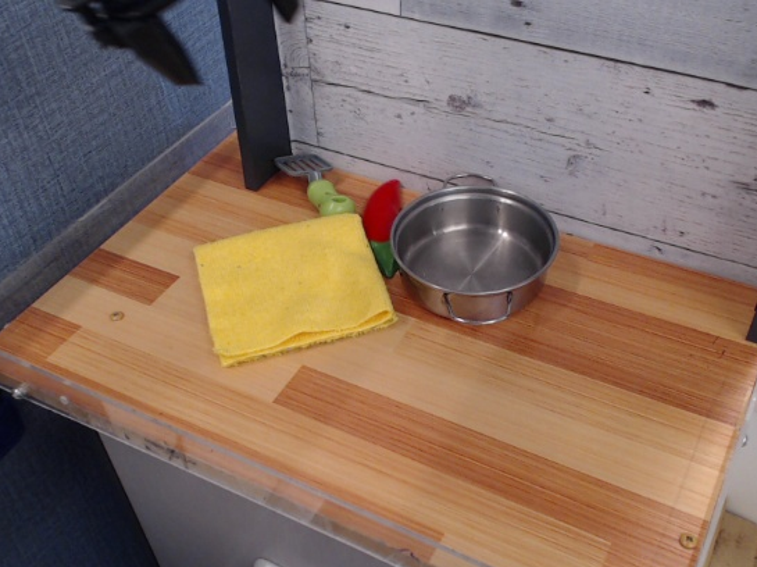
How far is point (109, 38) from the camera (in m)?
0.353
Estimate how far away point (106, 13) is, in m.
0.351
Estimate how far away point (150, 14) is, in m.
0.347
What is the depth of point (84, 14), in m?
0.339
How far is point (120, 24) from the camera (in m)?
0.343
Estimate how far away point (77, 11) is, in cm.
33.2
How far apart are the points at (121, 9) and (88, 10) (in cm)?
1.3
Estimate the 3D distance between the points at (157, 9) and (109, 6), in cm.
2.0
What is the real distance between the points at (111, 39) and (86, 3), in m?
0.024
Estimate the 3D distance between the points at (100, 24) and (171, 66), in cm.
3.4
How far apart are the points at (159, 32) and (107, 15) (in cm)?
2.2
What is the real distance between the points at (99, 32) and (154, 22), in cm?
2.4
